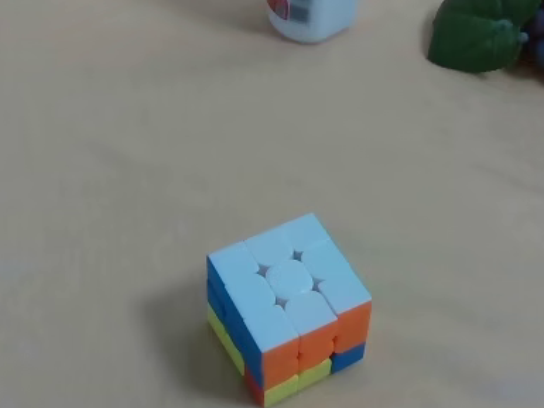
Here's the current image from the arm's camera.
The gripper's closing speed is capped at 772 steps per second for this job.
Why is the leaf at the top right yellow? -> It isn't yellow; it's green.
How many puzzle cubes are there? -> There is one puzzle cube.
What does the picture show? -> A partly solved puzzle cube sits on a plain tan surface, with the bottom of a white container and a green leaf at the top edge.
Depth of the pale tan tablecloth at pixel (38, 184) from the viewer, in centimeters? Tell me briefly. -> The pale tan tablecloth at pixel (38, 184) is at a depth of 46.1 centimeters.
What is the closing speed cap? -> The closing speed is capped at 772 steps per second.
